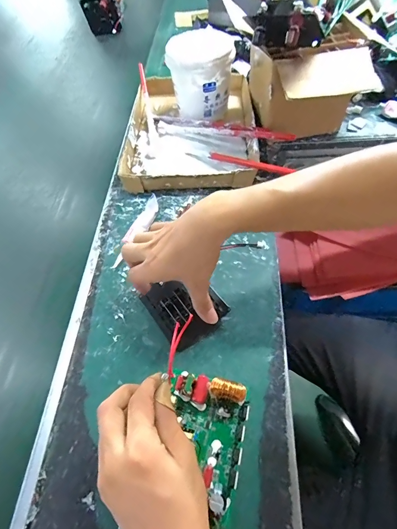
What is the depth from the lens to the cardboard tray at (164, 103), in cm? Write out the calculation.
Edges: (120, 154), (259, 154)
True size across the line of sight: about 27.4 cm
Size in the image = 259 - 120 = 139 px
Focal length: about 300 px
Distance from the camera = focal length * true size / size in the image = 300 * 27.4 / 139 = 59.1 cm
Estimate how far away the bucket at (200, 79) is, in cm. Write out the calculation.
Edges: (208, 26), (208, 120)
True size across the line of sight: about 18.6 cm
Size in the image = 120 - 26 = 94 px
Distance from the camera = focal length * true size / size in the image = 300 * 18.6 / 94 = 59.4 cm
